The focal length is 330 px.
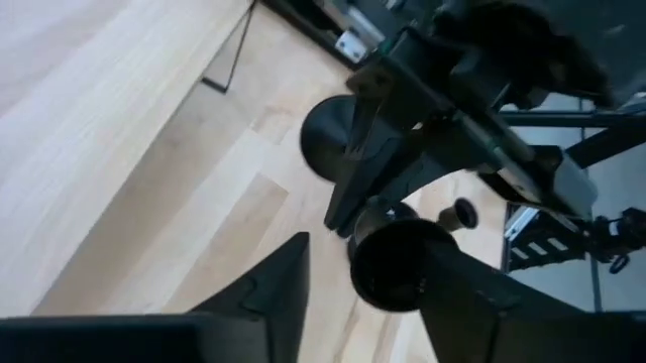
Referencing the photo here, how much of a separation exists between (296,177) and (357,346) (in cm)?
22.5

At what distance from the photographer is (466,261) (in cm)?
8.0

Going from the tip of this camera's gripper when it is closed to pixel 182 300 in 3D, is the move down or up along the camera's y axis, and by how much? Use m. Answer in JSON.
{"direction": "down", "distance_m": 0.098}

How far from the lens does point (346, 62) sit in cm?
58.0

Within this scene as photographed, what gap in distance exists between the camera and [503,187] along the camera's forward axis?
0.200 metres

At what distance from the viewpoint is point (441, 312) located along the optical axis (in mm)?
81

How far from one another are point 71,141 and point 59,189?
0.107 feet

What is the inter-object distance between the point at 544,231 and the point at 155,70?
2.530 feet

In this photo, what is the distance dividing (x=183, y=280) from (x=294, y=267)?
0.991 feet

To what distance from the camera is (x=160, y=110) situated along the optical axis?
24.1 cm

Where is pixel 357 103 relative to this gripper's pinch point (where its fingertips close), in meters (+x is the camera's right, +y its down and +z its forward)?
(0.006, -0.060, 0.056)

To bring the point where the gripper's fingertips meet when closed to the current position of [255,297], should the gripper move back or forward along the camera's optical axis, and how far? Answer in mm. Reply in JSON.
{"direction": "back", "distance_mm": 46}

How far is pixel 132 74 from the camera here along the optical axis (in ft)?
0.794

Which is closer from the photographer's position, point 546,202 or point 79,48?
point 546,202

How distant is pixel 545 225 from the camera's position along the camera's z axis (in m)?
0.684

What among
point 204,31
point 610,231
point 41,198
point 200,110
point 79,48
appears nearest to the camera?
point 41,198

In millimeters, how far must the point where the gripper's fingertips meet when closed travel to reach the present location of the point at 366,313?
340

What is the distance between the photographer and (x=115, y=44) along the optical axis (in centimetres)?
24.4

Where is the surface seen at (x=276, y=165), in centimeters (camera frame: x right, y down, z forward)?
(-6.6, -2.5, 43.8)

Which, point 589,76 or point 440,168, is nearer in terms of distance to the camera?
point 589,76

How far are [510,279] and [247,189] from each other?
14.32 inches

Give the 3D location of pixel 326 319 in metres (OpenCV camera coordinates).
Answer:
(0.001, 0.160, 0.388)

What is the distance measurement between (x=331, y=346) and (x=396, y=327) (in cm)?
9.8

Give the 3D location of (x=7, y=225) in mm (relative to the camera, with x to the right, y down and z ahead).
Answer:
(-173, 22, 176)

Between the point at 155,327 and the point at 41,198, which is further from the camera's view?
the point at 41,198

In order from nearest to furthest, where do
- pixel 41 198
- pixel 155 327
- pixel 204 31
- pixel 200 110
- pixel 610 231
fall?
1. pixel 155 327
2. pixel 41 198
3. pixel 204 31
4. pixel 200 110
5. pixel 610 231

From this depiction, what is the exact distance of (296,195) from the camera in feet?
1.426
